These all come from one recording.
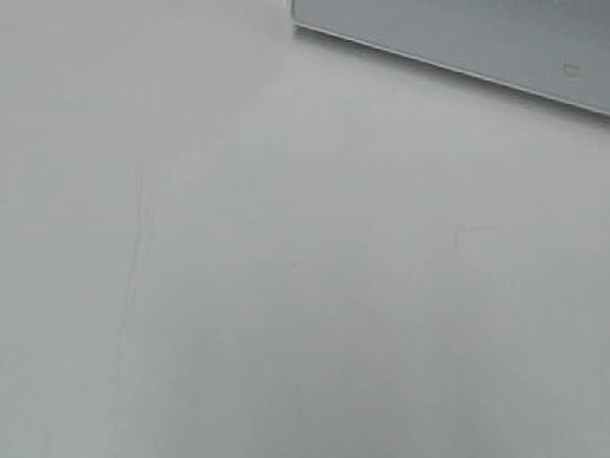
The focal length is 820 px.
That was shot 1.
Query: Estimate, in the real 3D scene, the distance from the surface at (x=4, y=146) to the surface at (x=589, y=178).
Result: ~323 mm
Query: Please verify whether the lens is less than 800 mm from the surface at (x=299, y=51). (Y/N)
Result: Y.
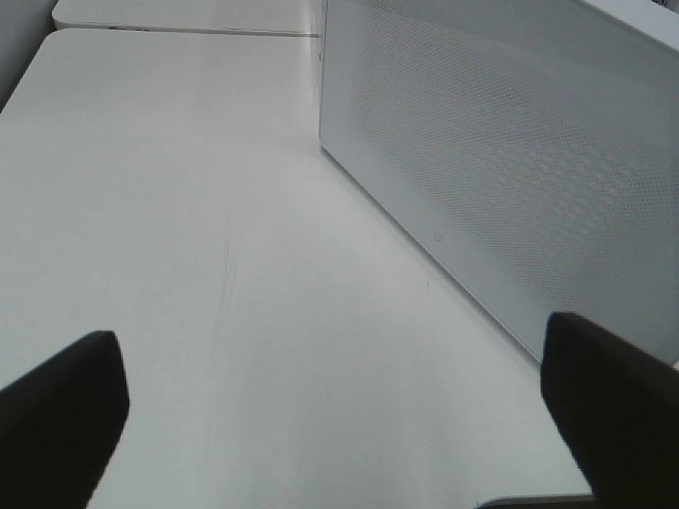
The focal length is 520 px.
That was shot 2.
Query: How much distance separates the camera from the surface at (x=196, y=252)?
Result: Approximately 440 mm.
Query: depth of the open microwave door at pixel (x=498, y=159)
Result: It's about 336 mm away.
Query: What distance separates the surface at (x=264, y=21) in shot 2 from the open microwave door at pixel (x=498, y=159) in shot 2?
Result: Just about 485 mm.
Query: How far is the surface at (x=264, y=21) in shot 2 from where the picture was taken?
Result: It's 708 mm away.
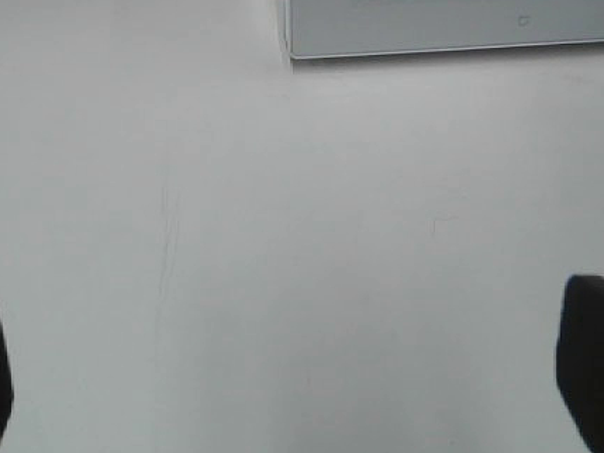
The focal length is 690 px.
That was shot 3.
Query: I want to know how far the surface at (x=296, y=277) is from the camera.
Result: Its depth is about 418 mm.
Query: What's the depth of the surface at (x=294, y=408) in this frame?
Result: The camera is 372 mm from the surface at (x=294, y=408).
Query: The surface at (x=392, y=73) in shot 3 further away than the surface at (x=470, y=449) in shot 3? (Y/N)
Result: Y.
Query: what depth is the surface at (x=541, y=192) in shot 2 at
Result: It's 317 mm away.
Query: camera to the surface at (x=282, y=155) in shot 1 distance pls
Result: Around 460 mm.
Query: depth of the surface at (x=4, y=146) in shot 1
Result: About 459 mm from the camera.
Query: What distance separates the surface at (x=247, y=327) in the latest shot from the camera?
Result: Close to 400 mm.
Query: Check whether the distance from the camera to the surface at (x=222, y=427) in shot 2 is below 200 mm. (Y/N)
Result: N.
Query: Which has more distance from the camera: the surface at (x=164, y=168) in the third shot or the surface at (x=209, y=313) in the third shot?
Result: The surface at (x=164, y=168) in the third shot is deeper.
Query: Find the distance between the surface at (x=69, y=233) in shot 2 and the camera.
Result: Its depth is about 450 mm.
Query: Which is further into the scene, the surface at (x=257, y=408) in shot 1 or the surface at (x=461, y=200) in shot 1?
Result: The surface at (x=461, y=200) in shot 1, it's more distant.
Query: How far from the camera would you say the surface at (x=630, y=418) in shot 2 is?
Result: Depth: 91 mm.
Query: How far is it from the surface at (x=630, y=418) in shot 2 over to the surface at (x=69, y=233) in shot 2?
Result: I get 455 mm.
